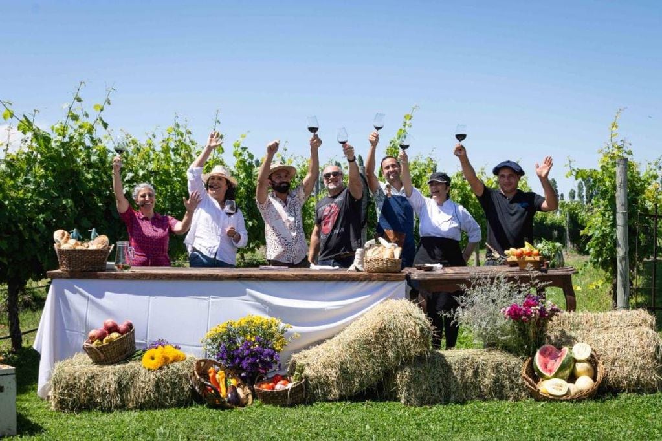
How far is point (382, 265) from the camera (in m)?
5.10
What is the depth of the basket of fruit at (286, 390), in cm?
469.5
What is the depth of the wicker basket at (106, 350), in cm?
484.8
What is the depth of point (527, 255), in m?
5.22
